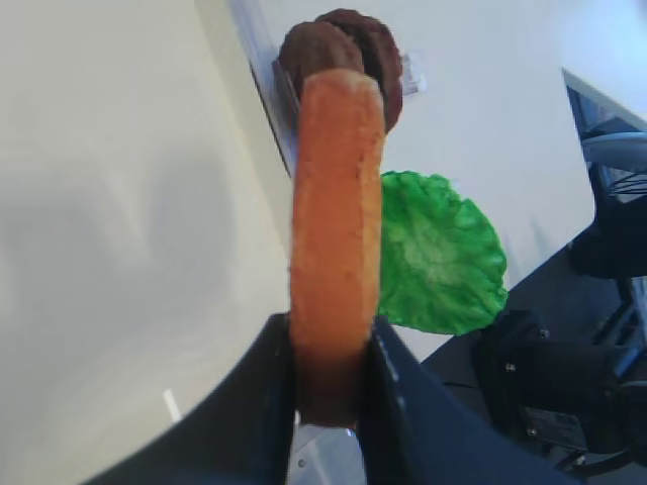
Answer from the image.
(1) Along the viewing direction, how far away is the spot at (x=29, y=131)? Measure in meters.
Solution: 0.258
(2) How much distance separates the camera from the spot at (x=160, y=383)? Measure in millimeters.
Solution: 285
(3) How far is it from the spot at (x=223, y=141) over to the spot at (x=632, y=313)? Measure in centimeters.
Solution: 278.4
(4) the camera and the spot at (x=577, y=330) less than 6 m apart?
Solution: yes
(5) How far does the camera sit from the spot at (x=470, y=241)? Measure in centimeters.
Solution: 30.2
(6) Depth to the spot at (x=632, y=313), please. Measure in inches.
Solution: 99.4
